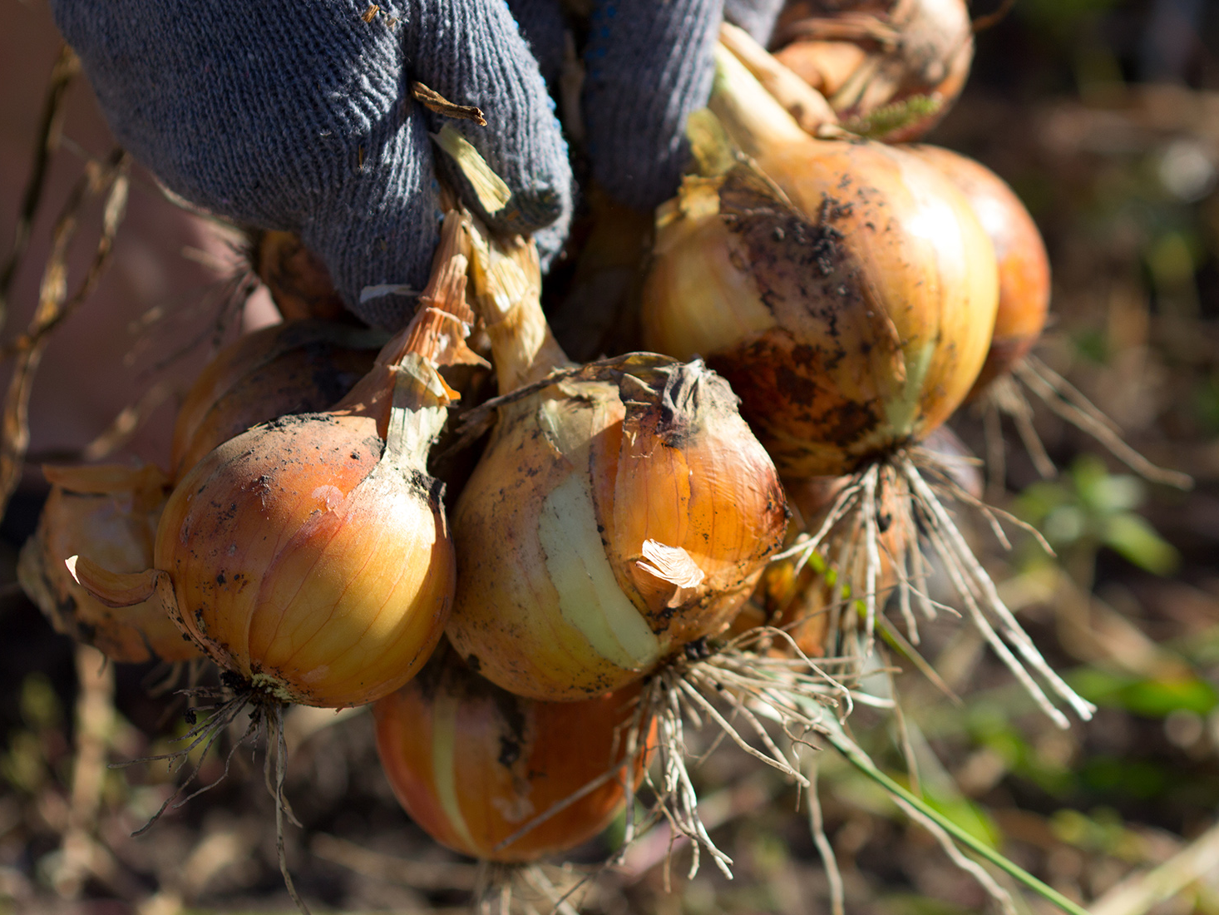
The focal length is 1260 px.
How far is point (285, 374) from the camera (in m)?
0.284
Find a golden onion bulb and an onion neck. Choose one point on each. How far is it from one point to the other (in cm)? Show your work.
Golden onion bulb: pixel (602, 511), depth ≈ 24.4 cm
Onion neck: pixel (421, 341), depth ≈ 26.0 cm
Difference across the image ≈ 5.2 cm
Depth difference = 26.0 - 24.4 = 1.6 cm
Total distance = sqrt(difference across the image^2 + depth difference^2) = sqrt(5.2^2 + 1.6^2) = 5.4 cm
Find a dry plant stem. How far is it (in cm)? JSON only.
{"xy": [32, 353], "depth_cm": 32.4}
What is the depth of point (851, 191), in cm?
27.2
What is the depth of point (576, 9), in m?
0.291
